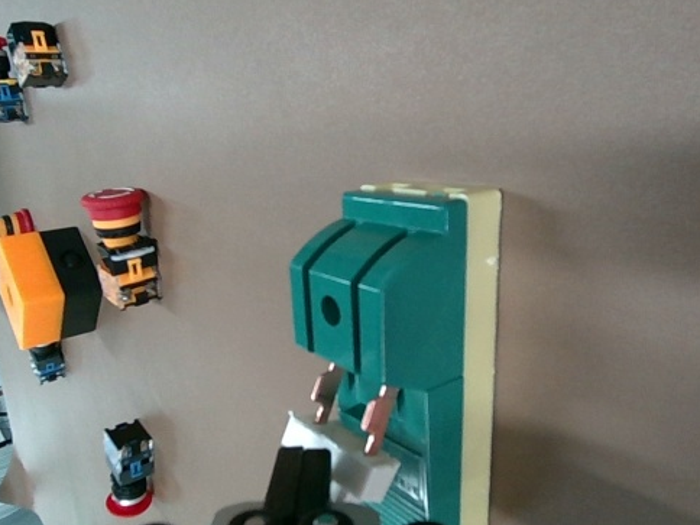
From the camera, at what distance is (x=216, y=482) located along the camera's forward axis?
370mm

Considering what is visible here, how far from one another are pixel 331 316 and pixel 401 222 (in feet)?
0.108

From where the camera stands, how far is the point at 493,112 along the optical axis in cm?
15.9

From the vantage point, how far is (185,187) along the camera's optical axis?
1.035 ft

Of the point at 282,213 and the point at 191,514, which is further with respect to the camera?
the point at 191,514

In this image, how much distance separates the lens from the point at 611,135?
5.37 inches

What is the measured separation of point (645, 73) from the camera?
0.128m

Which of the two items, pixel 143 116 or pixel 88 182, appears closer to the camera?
pixel 143 116

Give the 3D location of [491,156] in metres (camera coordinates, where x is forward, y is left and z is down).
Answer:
(0.163, -0.040, -0.030)

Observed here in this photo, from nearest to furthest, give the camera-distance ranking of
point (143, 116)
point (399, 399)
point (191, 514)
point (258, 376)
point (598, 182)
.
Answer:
point (598, 182) < point (399, 399) < point (258, 376) < point (143, 116) < point (191, 514)

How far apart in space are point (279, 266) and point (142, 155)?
0.505 ft

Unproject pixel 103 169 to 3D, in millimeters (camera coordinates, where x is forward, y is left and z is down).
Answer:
(416, 184, -69)

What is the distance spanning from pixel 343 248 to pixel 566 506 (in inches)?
4.03

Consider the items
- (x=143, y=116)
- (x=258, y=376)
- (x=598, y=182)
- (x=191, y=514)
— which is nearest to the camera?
(x=598, y=182)

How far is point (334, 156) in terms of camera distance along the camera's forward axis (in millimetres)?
214

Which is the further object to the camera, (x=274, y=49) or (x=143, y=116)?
(x=143, y=116)

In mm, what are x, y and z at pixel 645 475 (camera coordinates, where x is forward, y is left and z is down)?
(145, -78, 56)

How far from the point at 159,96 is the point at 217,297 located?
0.389 feet

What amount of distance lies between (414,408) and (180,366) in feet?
0.851

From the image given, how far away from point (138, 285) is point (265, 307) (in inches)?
5.10

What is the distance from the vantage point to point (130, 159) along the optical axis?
36.9 cm

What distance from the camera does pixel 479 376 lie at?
0.169 metres

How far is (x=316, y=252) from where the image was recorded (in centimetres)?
16.4
